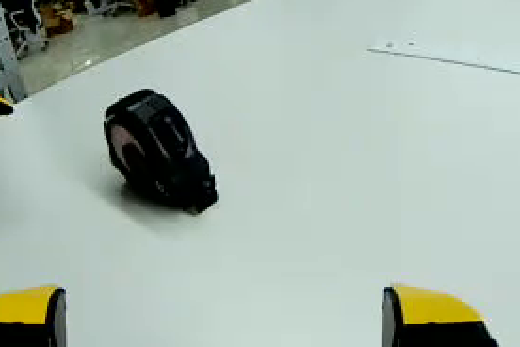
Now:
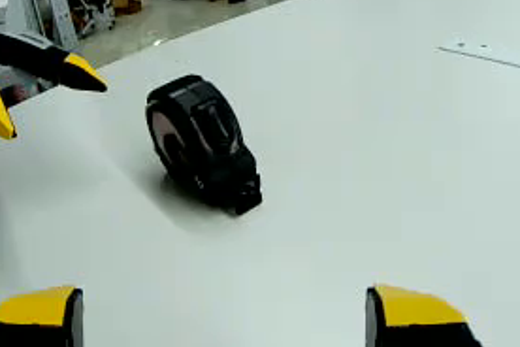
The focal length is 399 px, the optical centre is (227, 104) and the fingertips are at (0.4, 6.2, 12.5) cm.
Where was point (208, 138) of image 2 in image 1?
[165, 145]
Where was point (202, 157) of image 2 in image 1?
[161, 163]
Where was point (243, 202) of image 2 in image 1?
[202, 201]
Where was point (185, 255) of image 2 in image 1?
[154, 254]
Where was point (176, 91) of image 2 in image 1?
[132, 105]
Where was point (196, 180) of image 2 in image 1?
[157, 184]
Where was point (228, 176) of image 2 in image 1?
[186, 178]
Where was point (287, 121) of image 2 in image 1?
[236, 126]
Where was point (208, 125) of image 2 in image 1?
[165, 133]
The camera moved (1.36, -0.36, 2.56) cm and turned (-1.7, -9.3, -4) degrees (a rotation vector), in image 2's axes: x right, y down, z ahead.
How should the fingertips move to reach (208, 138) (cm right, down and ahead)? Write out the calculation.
Match in image 1: (165, 145)
Lens distortion: small
Corrected for the turn = (165, 145) rotated by (1.7, 9.3, 4) degrees = (228, 131)
Disparity in x = 228 - 208 = 20 px
Pixels from centre = 228 - 227 = 1 px
Depth = (focal length * move right - pixels from centre * move ahead) / disparity = (399 * 1.36 - 1 * 2.56) / 20 = (542.64 - 2.56) / 20 = 540.08 / 20 = 27.0 cm
Right of the camera = (x - centre x) * depth / focal length = (208 - 227) * 27.0 / 399 = -1.3 cm
Down from the camera = (y - centre y) * depth / focal length = (138 - 104) * 27.0 / 399 = 2.3 cm
Offset = (right, down, depth) - fingertips = (-1.3, 2.3, 27.0) - (0.4, 6.2, 12.5) = (-1.7, -3.9, 14.5) cm
Is that point where the fingertips would close? no
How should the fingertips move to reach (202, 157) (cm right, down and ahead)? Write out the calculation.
Match in image 1: (161, 163)
Lens distortion: small
Corrected for the turn = (161, 163) rotated by (1.7, 9.3, 4) degrees = (223, 148)
Disparity in x = 223 - 202 = 21 px
Pixels from centre = 223 - 227 = -4 px
Depth = (focal length * move right - pixels from centre * move ahead) / disparity = (399 * 1.36 - (-4) * 2.56) / 21 = (542.64 - (-10.24)) / 21 = 552.88 / 21 = 26.3 cm
Right of the camera = (x - centre x) * depth / focal length = (202 - 227) * 26.3 / 399 = -1.6 cm
Down from the camera = (y - centre y) * depth / focal length = (157 - 104) * 26.3 / 399 = 3.5 cm
Offset = (right, down, depth) - fingertips = (-1.6, 3.5, 26.3) - (0.4, 6.2, 12.5) = (-2.0, -2.7, 13.8) cm
Is that point where the fingertips would close? no
